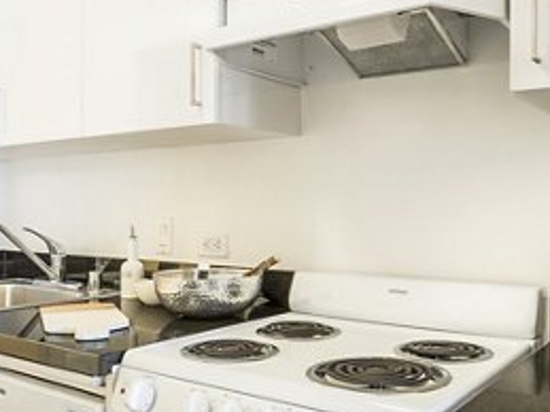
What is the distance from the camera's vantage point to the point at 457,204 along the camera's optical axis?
149 cm

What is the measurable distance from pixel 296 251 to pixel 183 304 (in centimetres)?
37

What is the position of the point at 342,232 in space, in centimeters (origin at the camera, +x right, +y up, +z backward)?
(18, -7, -168)

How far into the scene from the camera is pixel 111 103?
5.67 ft

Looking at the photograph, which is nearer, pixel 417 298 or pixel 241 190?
pixel 417 298

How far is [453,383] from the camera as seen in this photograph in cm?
101

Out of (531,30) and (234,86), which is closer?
(531,30)

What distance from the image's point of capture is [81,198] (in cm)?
237

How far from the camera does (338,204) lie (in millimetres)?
1692

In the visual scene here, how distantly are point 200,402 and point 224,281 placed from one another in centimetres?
54

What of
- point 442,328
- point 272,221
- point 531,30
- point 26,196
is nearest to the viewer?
point 531,30

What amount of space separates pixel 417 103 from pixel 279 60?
368 millimetres

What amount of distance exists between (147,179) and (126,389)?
1.08 m

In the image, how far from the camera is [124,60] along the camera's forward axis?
66.5 inches

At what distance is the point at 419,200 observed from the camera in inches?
60.9

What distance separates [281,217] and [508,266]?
2.14 ft

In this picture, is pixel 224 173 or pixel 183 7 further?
pixel 224 173

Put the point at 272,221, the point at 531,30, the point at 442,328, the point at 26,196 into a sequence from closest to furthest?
the point at 531,30, the point at 442,328, the point at 272,221, the point at 26,196

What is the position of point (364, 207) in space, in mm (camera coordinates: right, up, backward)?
(233, -2, -1642)

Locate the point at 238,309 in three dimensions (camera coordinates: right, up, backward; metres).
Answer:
(-0.09, -0.26, -1.61)

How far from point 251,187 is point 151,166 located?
44 centimetres

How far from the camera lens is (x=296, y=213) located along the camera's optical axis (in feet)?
5.84

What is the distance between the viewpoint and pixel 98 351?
4.08 feet
